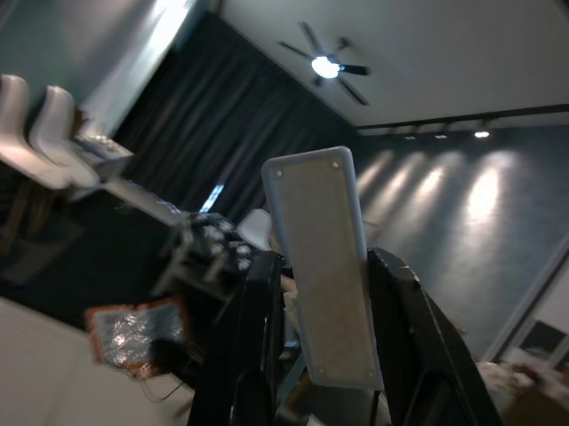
I want to know how far the strip at (322, 269) is from the camera. (Unit: centimetres) Digits only. 11.2
Which sits in front relative to the camera, point (269, 379) or point (50, 410)? point (269, 379)
What's the camera's distance to point (325, 317)? (Unit: centimetres) Digits only. 11.7
Looking at this photo, what's the depth of point (331, 154)? (Unit: centimetres) Digits only. 10.4
